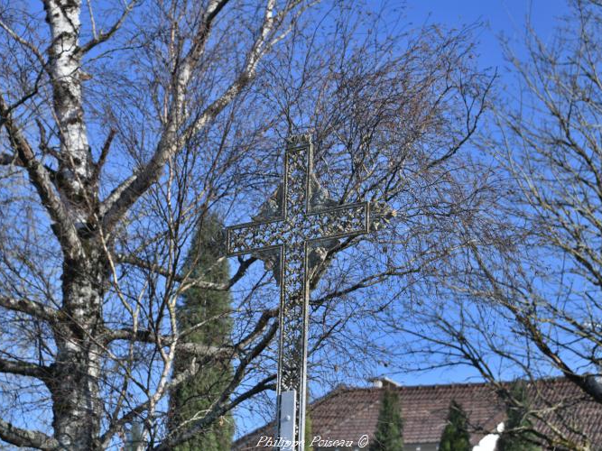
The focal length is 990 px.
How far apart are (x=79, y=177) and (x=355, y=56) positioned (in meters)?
2.89

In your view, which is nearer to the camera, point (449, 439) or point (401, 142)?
point (401, 142)

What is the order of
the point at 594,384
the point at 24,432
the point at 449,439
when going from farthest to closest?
1. the point at 449,439
2. the point at 594,384
3. the point at 24,432

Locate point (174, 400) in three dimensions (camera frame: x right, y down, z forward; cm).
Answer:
(-109, 151, 854)

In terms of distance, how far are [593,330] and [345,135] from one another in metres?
3.61

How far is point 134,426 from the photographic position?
842 centimetres

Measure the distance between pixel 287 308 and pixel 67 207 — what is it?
352cm

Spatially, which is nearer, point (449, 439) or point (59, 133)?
point (59, 133)

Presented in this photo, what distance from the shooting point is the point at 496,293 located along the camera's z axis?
33.4ft

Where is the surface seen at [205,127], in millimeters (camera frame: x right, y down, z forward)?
(-846, -866, 8791)

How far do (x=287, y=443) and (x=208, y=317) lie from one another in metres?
3.46

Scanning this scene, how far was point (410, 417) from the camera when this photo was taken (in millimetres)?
27108

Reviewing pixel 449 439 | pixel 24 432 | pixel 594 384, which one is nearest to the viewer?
pixel 24 432

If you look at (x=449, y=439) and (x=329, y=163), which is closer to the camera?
(x=329, y=163)

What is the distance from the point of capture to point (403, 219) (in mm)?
8881

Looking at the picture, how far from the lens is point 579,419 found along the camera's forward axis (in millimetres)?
11285

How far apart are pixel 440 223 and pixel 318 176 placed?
46.2 inches

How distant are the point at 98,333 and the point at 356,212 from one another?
3.30 meters

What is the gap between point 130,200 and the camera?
9.43 meters

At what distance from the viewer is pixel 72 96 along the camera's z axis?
10.3m

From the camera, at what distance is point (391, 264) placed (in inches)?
351

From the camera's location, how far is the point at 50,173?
32.9 feet

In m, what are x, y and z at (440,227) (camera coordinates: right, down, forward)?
(1.25, 0.02, 8.84)
